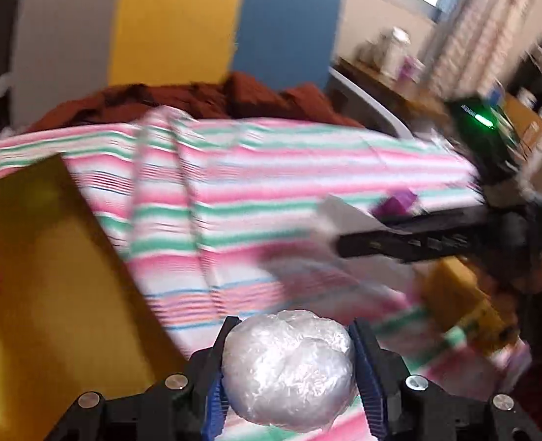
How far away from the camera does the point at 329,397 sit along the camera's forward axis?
8.3 cm

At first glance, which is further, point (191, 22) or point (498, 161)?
point (191, 22)

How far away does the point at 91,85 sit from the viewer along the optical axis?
0.760 metres

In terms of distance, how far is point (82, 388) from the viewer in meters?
0.160

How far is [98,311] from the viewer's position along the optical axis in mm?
208

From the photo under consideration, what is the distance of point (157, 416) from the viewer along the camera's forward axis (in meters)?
0.059

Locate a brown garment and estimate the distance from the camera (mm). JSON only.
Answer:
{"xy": [185, 100], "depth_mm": 783}

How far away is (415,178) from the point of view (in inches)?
20.17

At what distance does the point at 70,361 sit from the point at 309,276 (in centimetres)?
22.8

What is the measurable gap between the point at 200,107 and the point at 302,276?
1.988 ft

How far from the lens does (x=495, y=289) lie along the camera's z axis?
0.176 meters

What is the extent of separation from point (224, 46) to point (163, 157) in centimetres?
66.5

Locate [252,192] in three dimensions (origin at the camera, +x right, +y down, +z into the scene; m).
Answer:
(-0.023, -0.033, 0.363)

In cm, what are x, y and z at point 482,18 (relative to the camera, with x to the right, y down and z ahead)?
(106.1, -110.1, 102.3)

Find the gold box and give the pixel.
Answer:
(32, 274)

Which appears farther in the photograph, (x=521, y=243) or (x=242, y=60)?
(x=242, y=60)

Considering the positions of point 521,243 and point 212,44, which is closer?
point 521,243

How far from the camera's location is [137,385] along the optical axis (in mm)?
175

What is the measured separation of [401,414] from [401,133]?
2.636 ft
